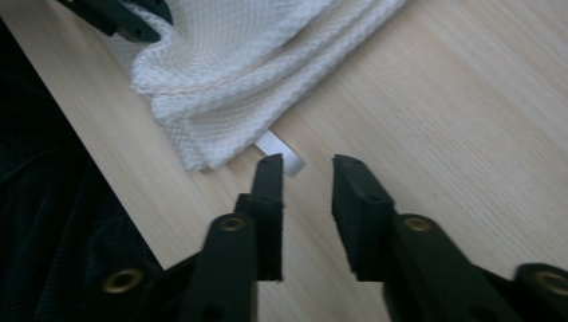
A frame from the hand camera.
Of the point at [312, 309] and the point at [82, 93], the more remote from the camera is the point at [82, 93].
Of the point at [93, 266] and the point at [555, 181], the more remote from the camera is the point at [93, 266].
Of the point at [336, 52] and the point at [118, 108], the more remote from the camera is the point at [118, 108].
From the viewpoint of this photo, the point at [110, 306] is 6 centimeters away.
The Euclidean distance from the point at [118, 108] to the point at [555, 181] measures 23 centimeters.
